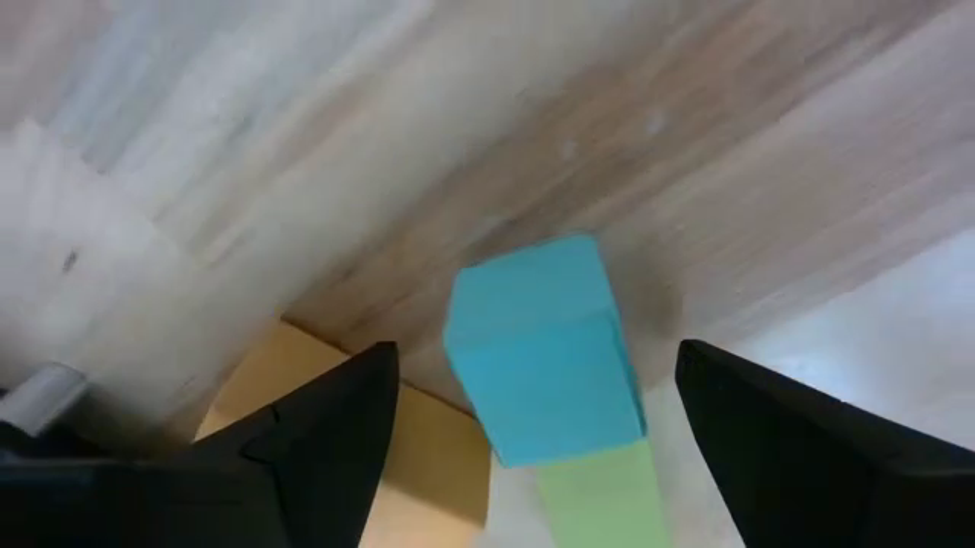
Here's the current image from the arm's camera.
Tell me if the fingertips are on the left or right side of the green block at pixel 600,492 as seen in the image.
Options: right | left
left
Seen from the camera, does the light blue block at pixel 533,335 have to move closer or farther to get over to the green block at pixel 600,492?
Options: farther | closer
farther
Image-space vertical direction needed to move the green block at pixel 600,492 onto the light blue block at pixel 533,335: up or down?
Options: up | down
up
